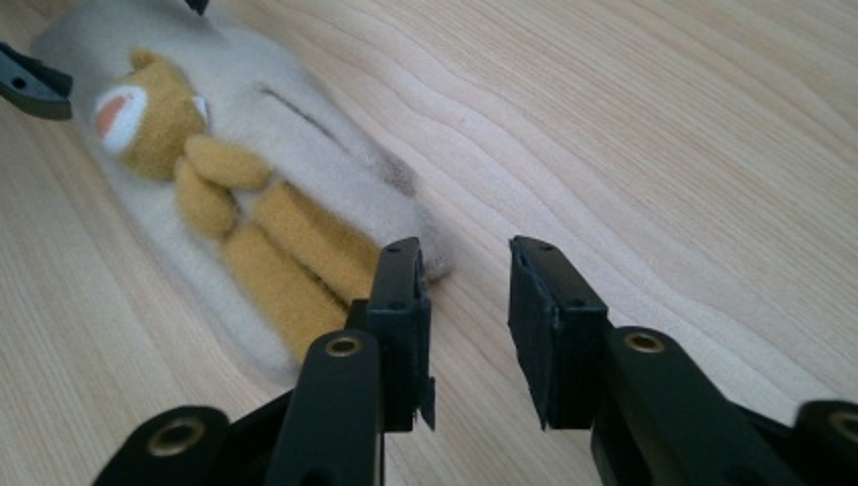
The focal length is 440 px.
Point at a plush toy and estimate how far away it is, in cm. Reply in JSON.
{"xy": [270, 197], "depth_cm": 15.1}
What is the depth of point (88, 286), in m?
0.183
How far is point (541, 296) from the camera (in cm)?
7.8
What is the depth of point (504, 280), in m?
0.168
